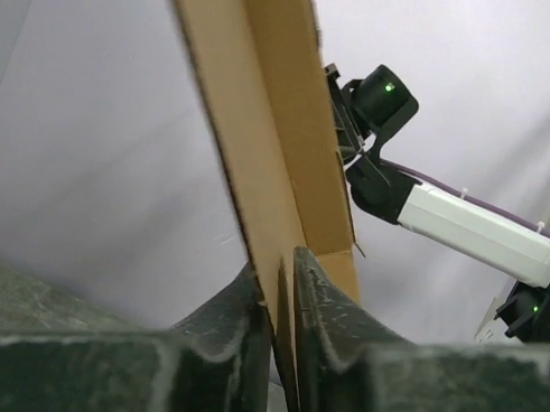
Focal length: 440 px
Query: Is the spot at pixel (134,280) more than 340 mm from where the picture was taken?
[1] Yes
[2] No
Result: [1] Yes
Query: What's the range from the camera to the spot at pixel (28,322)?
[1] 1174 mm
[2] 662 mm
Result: [2] 662 mm
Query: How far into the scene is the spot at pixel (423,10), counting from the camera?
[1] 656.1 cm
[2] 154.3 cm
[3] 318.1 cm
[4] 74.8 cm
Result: [4] 74.8 cm
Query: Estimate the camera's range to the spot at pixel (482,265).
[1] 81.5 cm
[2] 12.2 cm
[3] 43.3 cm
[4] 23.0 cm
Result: [1] 81.5 cm
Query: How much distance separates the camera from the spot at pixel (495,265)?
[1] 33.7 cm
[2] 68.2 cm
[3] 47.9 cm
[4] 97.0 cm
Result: [3] 47.9 cm
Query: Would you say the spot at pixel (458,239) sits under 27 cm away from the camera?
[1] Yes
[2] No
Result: [2] No
